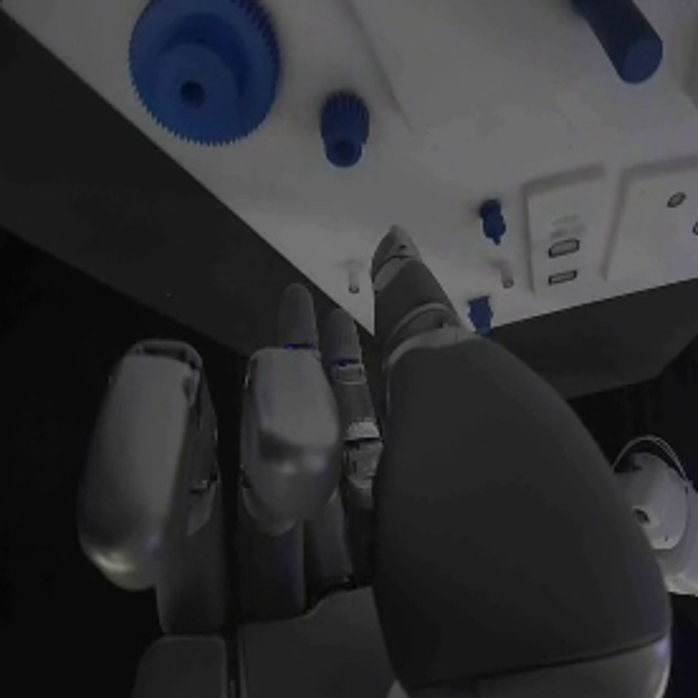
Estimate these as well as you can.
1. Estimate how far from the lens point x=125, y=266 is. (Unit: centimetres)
23.6
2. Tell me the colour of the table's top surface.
The table's top surface is white, though it looks greyish in the dim light.
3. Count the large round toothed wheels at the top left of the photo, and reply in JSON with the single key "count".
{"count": 1}
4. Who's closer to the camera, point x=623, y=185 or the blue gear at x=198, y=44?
blue gear at x=198, y=44
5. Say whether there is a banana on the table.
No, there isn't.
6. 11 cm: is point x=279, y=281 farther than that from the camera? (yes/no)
yes
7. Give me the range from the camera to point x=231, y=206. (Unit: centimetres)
19.3
